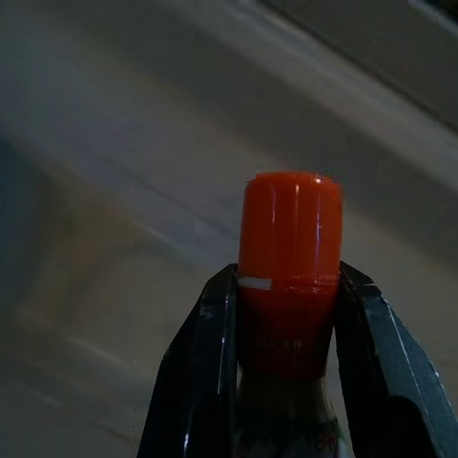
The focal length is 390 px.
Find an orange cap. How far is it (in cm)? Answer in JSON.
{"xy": [292, 210], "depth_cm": 8.9}
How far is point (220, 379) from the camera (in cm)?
6.8
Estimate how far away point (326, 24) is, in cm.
14.9
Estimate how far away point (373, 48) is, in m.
0.151
